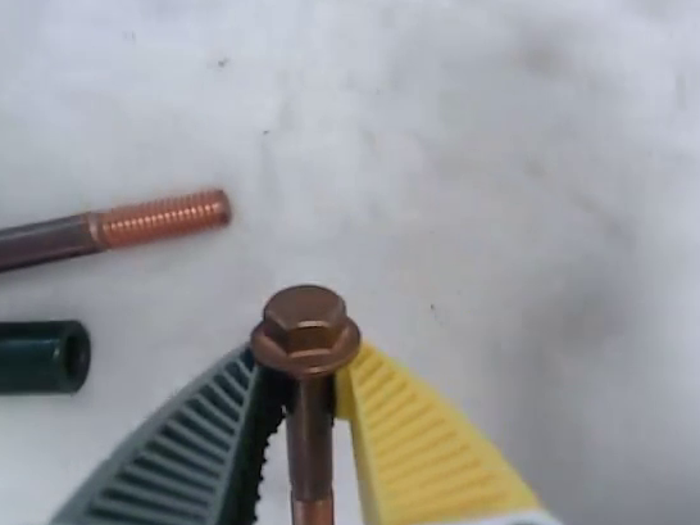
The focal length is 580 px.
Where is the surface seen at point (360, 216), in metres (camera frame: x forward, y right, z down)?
(0.144, 0.003, -0.011)

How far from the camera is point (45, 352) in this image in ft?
0.461

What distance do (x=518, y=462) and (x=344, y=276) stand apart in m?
0.072

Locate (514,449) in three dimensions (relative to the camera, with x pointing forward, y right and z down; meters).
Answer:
(0.162, 0.045, 0.052)

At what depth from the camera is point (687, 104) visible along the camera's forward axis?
13.6cm

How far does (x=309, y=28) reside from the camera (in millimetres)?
132

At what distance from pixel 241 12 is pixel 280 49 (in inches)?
0.46

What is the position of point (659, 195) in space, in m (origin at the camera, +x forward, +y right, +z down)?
(0.142, 0.075, -0.016)

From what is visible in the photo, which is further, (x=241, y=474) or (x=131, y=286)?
(x=131, y=286)

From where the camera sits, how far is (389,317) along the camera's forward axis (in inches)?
5.94

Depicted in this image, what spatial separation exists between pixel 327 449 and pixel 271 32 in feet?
0.305

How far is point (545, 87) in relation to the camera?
13.5 centimetres

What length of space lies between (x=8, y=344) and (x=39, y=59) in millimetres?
69

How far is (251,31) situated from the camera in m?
0.132

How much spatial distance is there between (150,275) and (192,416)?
0.194 ft

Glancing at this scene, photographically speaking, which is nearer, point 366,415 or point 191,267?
point 366,415

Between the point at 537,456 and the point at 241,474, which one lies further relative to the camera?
the point at 537,456

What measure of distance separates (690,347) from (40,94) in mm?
173

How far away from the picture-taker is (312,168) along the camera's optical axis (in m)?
0.141

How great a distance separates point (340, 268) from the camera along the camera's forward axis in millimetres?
148

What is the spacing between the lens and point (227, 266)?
0.147m
